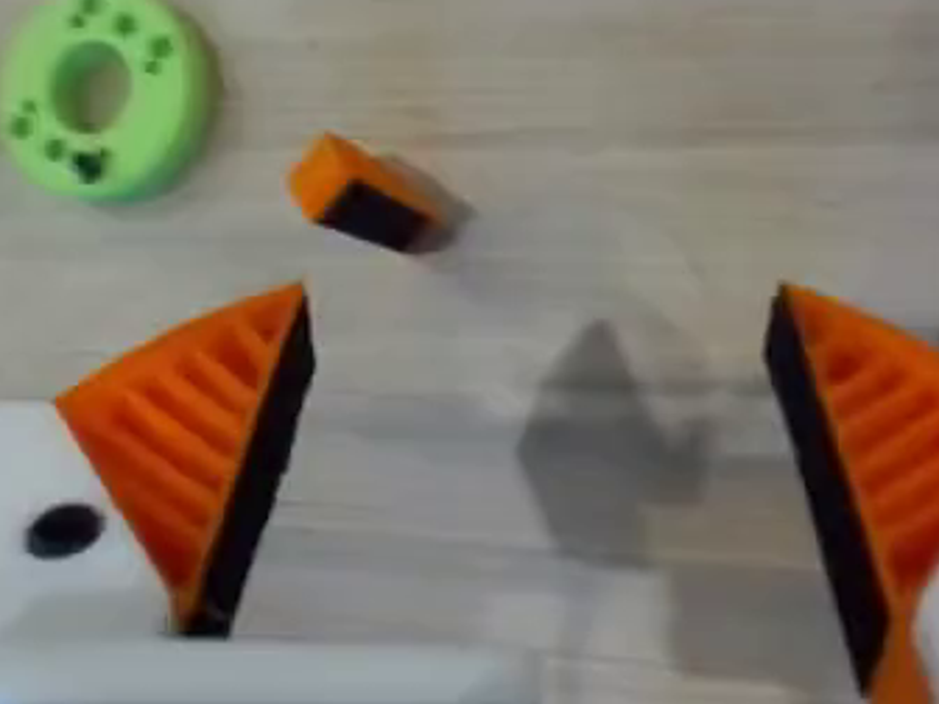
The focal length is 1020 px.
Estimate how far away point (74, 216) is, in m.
0.43
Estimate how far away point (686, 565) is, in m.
0.36
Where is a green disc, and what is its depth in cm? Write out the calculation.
Pixel: (102, 23)
Edges: (1, 93), (213, 93)
Size in pixels = 213 - 1 = 212 px
Actual size: about 9.0 cm
Depth = focal length * actual size / size in pixels = 1020 * 9.0 / 212 = 43.3 cm
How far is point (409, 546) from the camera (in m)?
0.38
